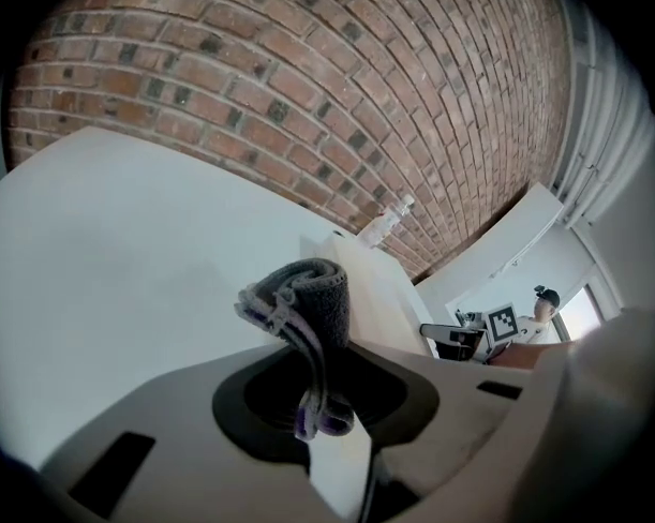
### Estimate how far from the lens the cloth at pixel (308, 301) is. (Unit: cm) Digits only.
7.6

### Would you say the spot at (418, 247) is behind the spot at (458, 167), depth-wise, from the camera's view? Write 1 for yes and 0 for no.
1

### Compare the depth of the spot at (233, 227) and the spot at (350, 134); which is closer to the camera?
spot at (233, 227)

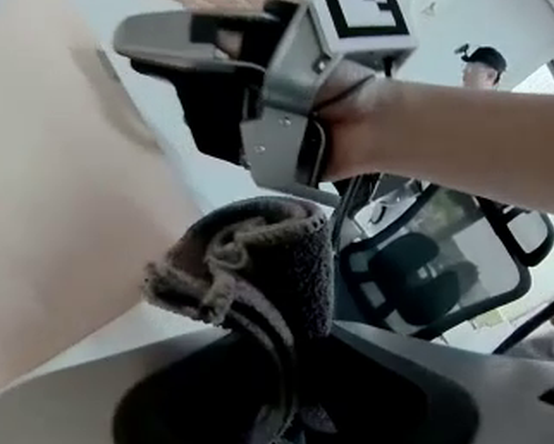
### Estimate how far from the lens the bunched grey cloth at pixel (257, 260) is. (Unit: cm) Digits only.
7.6

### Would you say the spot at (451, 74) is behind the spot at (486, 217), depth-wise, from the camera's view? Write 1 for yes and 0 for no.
1

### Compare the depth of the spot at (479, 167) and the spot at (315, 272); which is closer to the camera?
spot at (315, 272)

